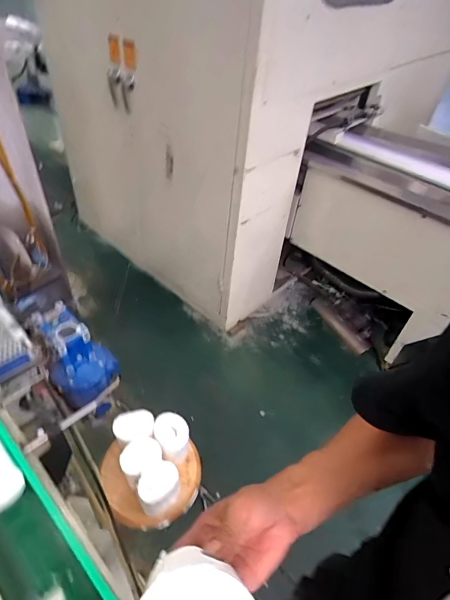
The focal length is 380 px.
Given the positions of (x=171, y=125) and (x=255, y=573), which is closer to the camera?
(x=255, y=573)

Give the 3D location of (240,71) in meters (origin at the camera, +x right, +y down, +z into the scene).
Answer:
(0.044, -0.675, 1.156)

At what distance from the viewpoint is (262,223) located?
2.056 m

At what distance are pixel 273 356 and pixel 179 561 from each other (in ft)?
5.144

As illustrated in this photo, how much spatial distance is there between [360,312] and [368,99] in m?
1.037

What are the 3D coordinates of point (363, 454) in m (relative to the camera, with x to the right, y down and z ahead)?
(0.159, 0.179, 0.443)

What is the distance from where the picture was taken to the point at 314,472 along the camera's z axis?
43.8 centimetres

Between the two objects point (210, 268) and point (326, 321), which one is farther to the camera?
point (326, 321)

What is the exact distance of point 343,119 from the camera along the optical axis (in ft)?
5.420

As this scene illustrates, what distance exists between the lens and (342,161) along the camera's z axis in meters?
1.581

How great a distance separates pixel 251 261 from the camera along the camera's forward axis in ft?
7.858

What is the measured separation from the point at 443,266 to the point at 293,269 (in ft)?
3.030

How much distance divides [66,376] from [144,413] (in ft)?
0.777

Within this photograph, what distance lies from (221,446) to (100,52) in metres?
1.707

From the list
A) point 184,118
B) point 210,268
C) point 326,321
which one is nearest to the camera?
point 184,118

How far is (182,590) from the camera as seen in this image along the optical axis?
0.872 feet

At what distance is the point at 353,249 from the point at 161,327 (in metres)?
0.977

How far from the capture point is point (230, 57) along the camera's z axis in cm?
118.7

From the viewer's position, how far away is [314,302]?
2.173 m

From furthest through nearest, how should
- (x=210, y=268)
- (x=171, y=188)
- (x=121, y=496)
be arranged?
(x=210, y=268) > (x=171, y=188) > (x=121, y=496)

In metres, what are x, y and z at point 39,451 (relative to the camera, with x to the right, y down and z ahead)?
(-0.358, 0.293, 0.719)

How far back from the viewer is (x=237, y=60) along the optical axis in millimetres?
1140

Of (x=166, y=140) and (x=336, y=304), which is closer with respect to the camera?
(x=166, y=140)
